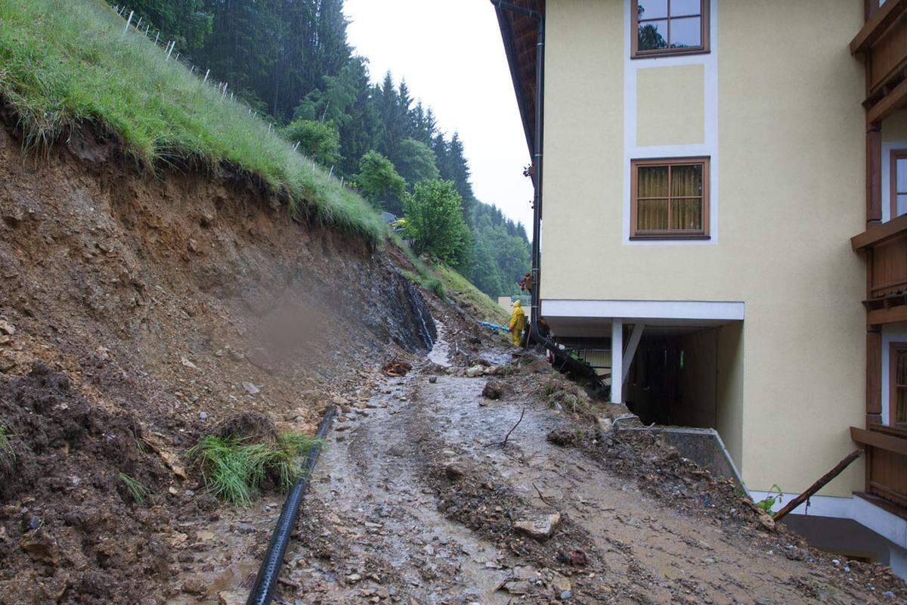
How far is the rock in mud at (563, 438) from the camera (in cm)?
601.6
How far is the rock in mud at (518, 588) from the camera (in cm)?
349.2
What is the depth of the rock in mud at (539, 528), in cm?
408.6
